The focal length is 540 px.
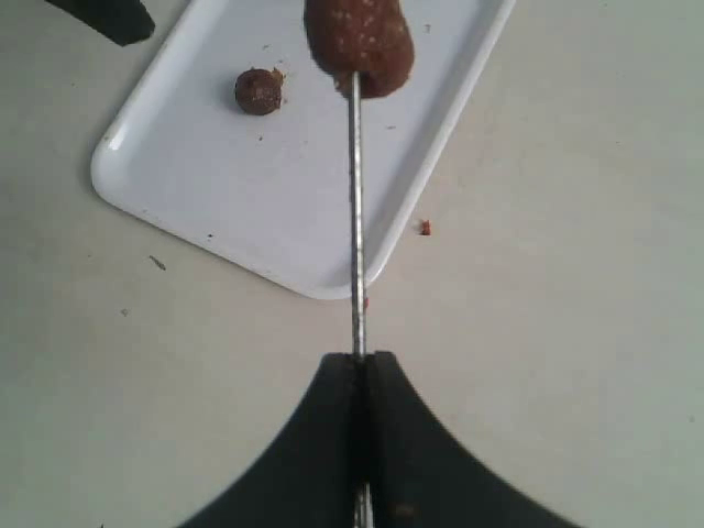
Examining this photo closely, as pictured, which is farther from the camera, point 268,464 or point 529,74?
point 529,74

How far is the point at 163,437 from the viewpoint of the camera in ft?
0.90

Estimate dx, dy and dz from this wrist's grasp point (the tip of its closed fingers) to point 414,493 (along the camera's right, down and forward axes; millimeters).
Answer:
(6, -3, -53)

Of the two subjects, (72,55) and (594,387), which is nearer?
(594,387)

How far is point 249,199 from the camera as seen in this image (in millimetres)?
308

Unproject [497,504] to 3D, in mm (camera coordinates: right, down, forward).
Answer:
(17, 31, 64)

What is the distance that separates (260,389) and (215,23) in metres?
0.23

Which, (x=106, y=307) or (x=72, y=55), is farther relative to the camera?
(x=72, y=55)

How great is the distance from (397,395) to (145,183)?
272 millimetres

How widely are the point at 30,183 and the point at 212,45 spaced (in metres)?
0.14

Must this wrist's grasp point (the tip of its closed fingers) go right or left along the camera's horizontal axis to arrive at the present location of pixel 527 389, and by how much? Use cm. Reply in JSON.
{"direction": "right", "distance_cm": 7.9}

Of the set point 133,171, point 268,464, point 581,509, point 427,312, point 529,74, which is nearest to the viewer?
point 268,464

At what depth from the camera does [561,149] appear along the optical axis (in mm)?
280

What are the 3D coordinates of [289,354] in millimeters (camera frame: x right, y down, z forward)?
(-31, 57, 275)

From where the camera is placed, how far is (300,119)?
31.7cm

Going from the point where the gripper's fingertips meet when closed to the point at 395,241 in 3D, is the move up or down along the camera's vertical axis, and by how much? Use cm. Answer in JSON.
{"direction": "up", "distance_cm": 3.5}

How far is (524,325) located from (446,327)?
0.118ft

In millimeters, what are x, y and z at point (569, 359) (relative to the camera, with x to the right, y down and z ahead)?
(99, 53, 247)

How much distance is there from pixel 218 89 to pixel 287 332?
0.16 meters

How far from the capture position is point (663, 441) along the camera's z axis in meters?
0.23

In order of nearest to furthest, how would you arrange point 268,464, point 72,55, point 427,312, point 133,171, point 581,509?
point 268,464 < point 581,509 < point 427,312 < point 133,171 < point 72,55

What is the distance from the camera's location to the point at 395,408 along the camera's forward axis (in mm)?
91

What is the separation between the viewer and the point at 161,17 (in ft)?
1.21

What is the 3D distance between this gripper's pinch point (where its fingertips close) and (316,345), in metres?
0.16

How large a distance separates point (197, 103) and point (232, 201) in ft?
0.24

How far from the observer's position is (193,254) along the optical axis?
0.31m

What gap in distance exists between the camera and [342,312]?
0.28 metres
